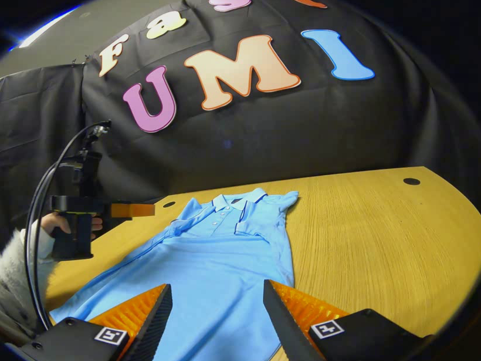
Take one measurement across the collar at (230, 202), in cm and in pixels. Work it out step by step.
True size: about 14.7 cm
Opposite edges: (213, 205), (262, 197)
Size in pixels = sqrt((262 - 213)^2 + (205 - 197)^2) = 50 px
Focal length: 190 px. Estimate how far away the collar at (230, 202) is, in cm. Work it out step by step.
Depth = focal length * true size / size in pixels = 190 * 14.7 / 50 = 55.9 cm
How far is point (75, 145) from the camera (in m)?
0.732
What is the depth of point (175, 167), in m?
0.772
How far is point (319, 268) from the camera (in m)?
0.215
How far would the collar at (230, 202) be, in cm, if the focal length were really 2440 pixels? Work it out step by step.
Depth = focal length * true size / size in pixels = 2440 * 14.7 / 50 = 717.4 cm
